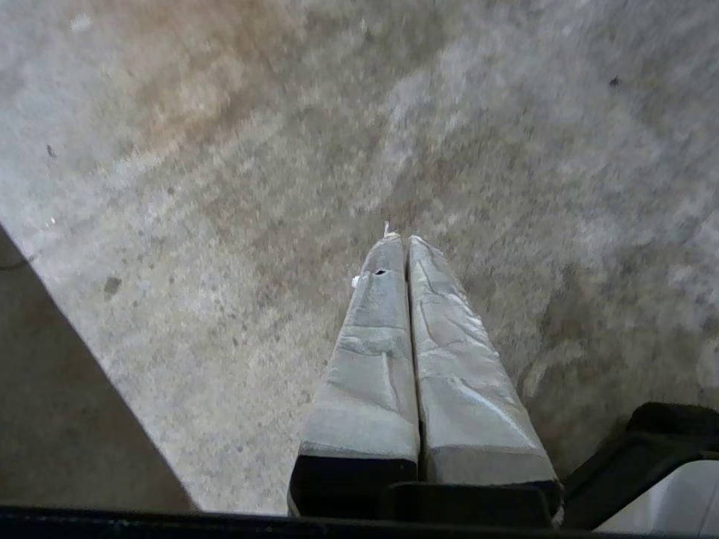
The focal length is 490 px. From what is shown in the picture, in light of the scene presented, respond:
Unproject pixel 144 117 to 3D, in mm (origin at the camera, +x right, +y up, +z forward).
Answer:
(-274, 195, 618)

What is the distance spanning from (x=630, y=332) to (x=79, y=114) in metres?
0.747

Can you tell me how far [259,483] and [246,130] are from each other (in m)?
0.438

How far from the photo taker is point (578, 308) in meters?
0.591

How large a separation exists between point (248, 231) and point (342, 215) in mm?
119

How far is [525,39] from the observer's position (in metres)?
0.617

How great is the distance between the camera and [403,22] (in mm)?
621

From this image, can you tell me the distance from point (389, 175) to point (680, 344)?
0.413 m

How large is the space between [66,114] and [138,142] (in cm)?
10.4

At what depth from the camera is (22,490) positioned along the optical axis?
0.585 metres

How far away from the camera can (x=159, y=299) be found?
0.600 metres

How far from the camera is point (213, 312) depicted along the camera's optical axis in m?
0.597

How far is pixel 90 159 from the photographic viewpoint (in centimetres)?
61.5

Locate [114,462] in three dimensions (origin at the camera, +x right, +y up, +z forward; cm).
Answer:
(-30.1, -23.7, 58.6)

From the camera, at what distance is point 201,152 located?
24.12 inches

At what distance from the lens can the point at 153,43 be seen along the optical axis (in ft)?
2.052

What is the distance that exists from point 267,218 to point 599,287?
419 mm

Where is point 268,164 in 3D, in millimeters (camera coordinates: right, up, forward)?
(-114, 132, 610)
